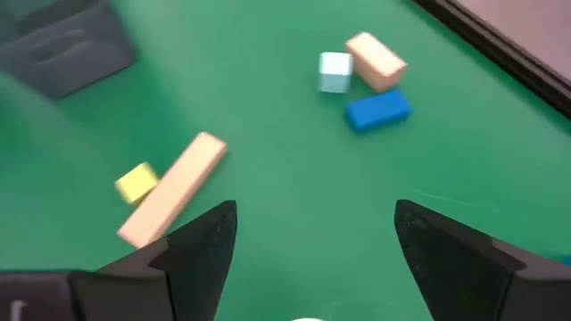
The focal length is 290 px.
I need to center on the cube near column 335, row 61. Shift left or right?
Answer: Right, I think.
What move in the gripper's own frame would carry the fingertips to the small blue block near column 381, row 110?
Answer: Travel 8.4 cm to the right, 0.3 cm up and 19.4 cm forward.
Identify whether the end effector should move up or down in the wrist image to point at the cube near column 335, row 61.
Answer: Shift up, then it points at the cube near column 335, row 61.
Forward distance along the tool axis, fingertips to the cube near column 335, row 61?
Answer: 22.3 cm in the pointing direction.
